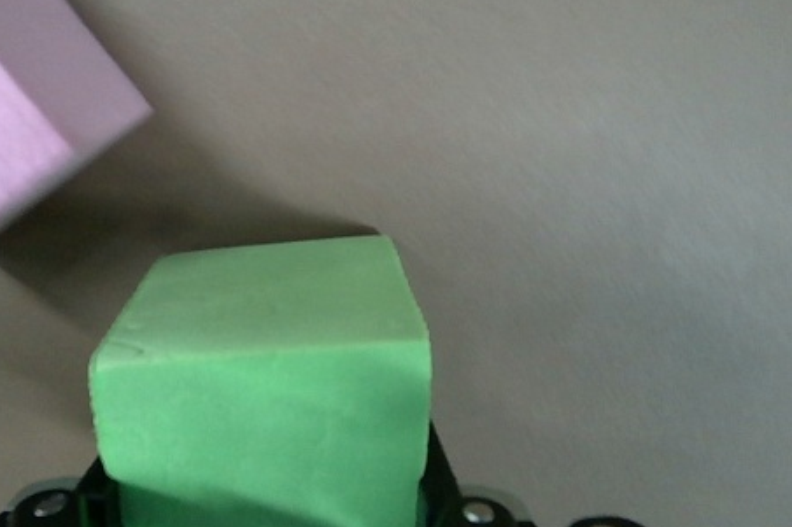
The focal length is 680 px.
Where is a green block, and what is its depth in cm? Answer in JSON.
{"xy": [260, 373], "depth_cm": 11.3}
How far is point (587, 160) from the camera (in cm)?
17.1
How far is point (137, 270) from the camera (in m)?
0.173
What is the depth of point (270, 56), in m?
0.163
